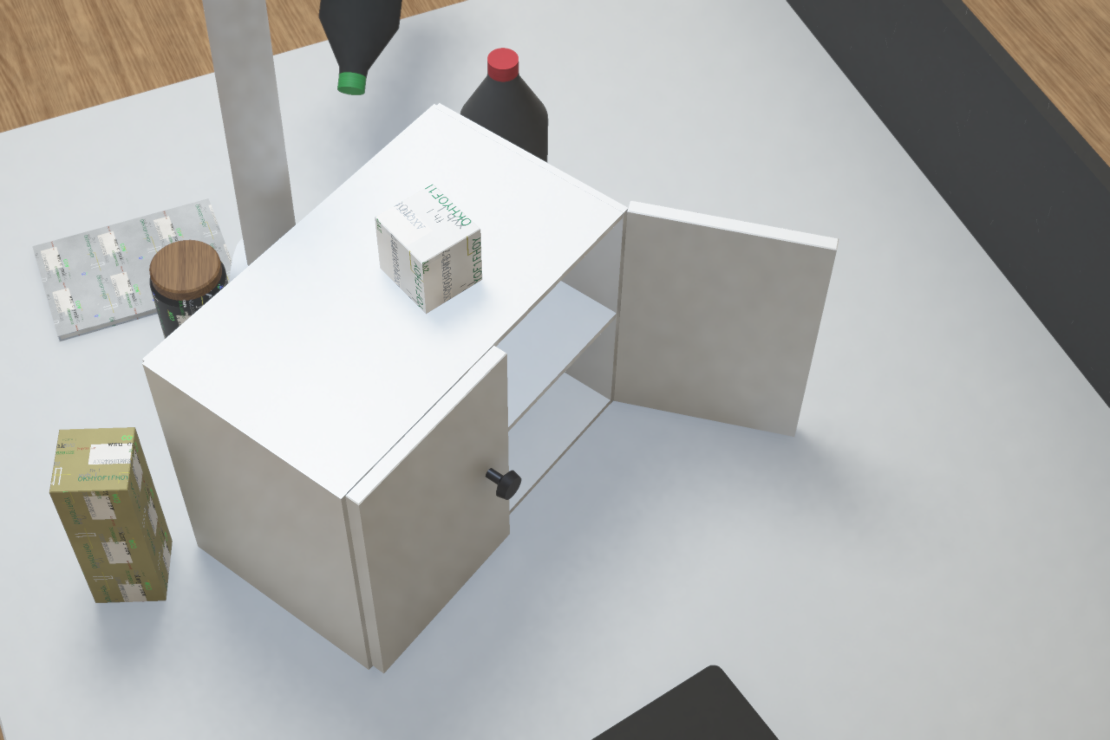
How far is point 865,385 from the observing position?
174.6 cm

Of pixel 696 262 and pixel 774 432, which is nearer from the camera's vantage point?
pixel 696 262

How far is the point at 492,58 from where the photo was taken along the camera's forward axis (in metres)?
1.58

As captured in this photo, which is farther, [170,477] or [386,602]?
[170,477]

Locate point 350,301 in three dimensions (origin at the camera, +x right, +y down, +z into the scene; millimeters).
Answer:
(-175, -59, 1426)

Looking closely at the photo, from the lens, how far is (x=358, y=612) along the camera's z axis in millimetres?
1453

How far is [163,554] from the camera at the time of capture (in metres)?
1.57

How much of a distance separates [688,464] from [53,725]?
0.65 meters

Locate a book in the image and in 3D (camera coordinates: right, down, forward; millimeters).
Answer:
(117, 267), at (-477, -112, 1816)

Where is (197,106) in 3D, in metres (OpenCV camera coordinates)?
(-0.425, -0.314, 1.981)

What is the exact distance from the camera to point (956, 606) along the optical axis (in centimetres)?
158.9

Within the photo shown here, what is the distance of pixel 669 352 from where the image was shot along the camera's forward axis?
1640 millimetres

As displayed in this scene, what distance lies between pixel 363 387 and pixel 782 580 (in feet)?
1.58

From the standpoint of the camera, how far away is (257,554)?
152.1 cm

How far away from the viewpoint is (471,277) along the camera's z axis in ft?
4.68

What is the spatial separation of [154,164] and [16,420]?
374mm

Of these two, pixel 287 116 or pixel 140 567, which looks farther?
pixel 287 116

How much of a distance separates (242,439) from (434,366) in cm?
16.8
